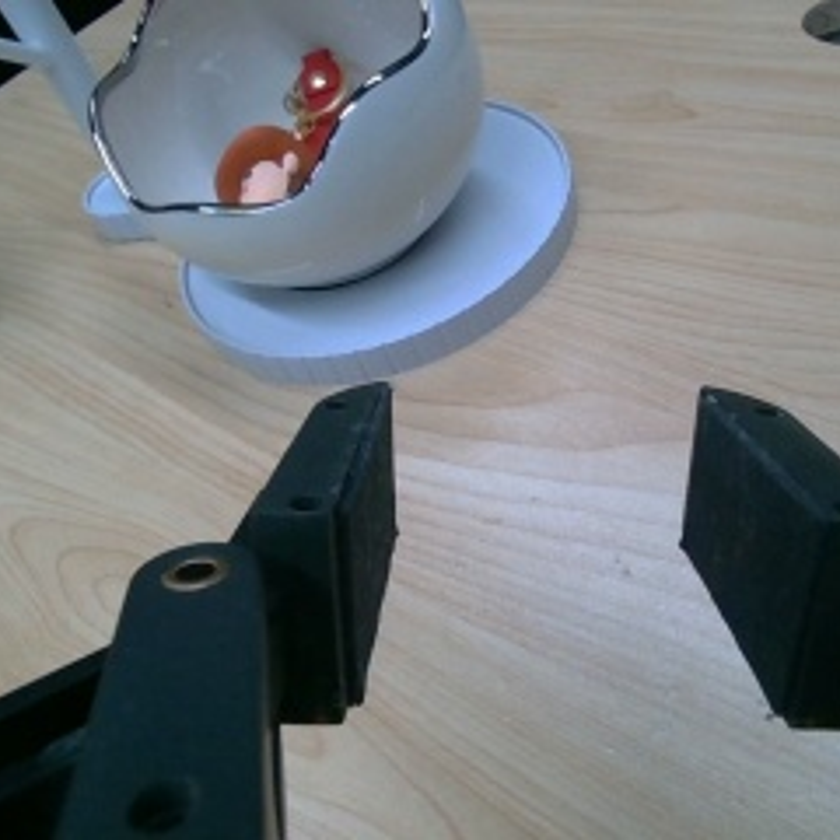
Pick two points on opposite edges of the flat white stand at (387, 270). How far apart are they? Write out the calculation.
Actual size ≈ 14.9 cm
Edges: (227, 353), (573, 176)
Size in the image = √((573 - 227)² + (353 - 176)²) = 389 px
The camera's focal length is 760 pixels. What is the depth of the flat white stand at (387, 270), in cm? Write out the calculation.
Depth = focal length · actual size / size in the image = 760 · 14.9 / 389 = 29.1 cm
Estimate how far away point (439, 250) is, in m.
0.289
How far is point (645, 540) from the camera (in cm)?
21.1
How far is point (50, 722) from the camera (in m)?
0.067
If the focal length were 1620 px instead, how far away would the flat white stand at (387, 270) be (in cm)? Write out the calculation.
Depth = focal length · actual size / size in the image = 1620 · 14.9 / 389 = 62.1 cm
